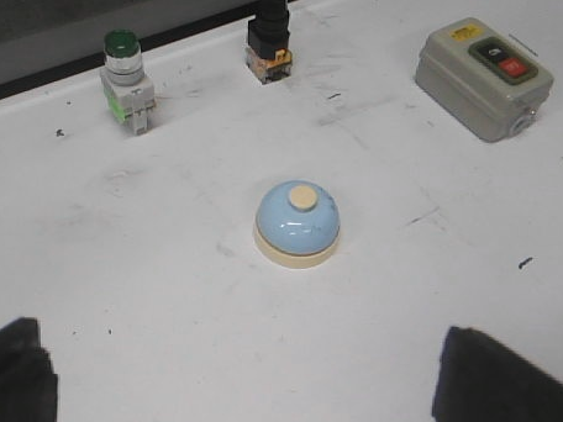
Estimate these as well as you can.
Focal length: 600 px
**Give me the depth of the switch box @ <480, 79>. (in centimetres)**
About 48.2 centimetres.

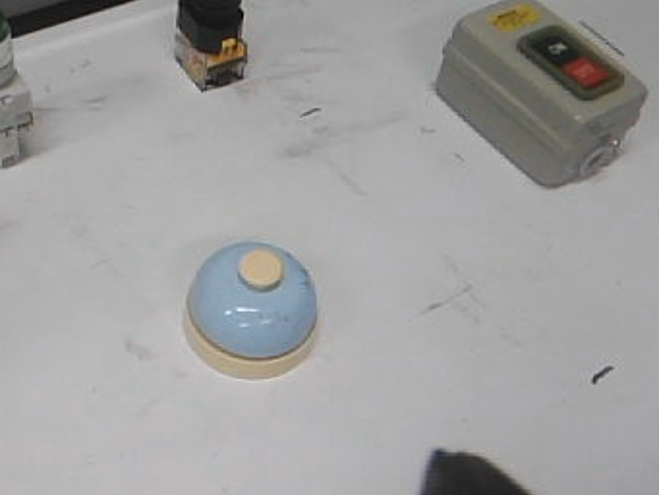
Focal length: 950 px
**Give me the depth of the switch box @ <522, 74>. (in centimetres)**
About 49.4 centimetres.

